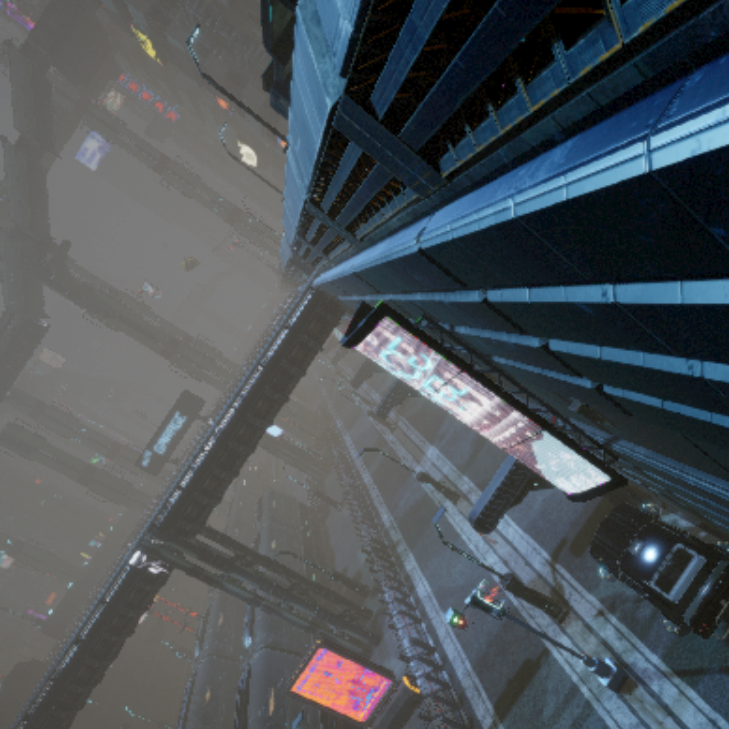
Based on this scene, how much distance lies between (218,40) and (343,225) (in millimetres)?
41078

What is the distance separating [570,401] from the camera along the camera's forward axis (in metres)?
11.1

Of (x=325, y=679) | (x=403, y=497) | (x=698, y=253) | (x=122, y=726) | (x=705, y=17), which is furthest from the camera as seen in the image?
(x=122, y=726)

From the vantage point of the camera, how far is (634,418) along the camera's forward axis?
8548 millimetres

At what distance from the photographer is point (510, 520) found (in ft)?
80.0

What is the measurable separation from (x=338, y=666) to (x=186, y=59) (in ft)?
145

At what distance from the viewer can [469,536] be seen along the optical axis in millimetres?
26623

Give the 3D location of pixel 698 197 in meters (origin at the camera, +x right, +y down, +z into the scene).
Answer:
(1.39, -0.68, 2.42)

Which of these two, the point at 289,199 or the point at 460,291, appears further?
the point at 289,199

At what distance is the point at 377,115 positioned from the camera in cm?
544

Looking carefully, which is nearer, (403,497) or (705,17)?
(705,17)

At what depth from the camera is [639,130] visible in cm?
263

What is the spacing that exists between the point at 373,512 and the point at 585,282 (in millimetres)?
37119

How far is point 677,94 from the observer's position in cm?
249

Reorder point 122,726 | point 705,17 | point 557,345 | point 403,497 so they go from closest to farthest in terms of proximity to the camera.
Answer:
1. point 705,17
2. point 557,345
3. point 403,497
4. point 122,726

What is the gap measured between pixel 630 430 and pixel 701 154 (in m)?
8.32

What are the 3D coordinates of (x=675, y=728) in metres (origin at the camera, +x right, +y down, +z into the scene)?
(7.35, 8.59, 12.52)

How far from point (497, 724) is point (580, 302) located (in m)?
18.0

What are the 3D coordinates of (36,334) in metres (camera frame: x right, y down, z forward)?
(-28.76, -2.17, 58.07)

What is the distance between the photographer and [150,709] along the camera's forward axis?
181ft

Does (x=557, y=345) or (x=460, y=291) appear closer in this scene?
(x=557, y=345)

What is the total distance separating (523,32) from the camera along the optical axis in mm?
3093

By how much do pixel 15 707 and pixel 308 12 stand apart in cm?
5851
